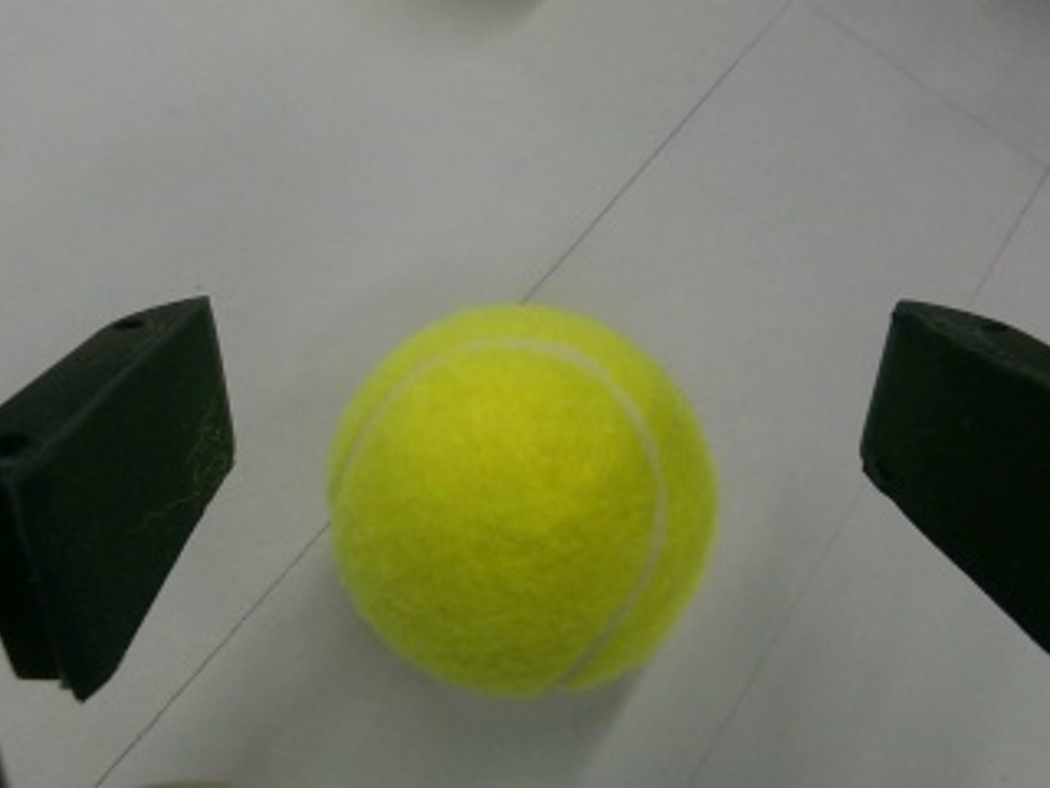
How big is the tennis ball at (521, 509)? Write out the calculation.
Actual span ≈ 5.9 cm
Opposite edges: (521, 306), (521, 694)
Apparent span = 694 - 306 = 388 px
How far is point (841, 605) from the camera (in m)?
0.16
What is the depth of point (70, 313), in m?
0.16
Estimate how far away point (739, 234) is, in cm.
19.0
